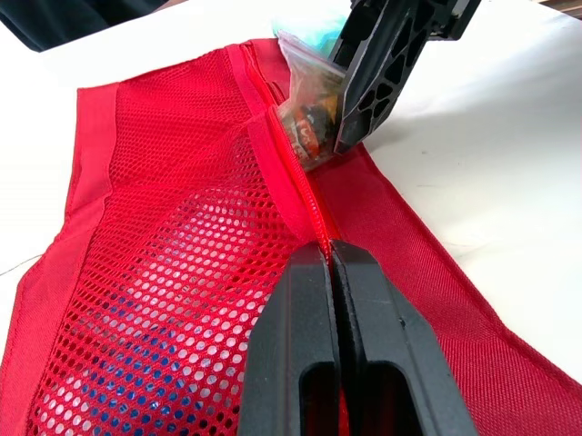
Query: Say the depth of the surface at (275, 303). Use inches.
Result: 2.7 inches.
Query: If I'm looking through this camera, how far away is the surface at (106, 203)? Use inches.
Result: 7.3 inches.
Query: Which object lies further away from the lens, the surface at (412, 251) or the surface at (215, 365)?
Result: The surface at (412, 251).
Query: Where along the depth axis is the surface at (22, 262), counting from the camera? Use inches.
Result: 7.2 inches.
